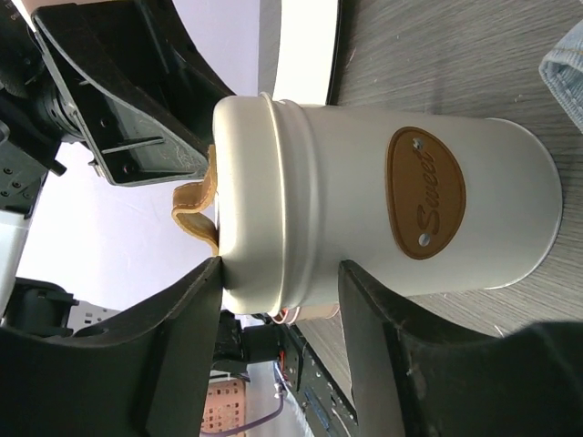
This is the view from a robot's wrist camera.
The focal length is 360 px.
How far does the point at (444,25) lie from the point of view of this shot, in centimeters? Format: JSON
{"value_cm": 24.8}
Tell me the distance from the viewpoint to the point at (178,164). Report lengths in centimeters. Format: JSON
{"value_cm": 20.4}
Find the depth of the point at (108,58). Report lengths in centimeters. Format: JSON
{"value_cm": 19.1}
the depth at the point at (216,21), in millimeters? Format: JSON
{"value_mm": 770}
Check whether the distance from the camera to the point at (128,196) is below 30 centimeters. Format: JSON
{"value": false}
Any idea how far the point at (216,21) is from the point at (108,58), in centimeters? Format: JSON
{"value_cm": 67.8}
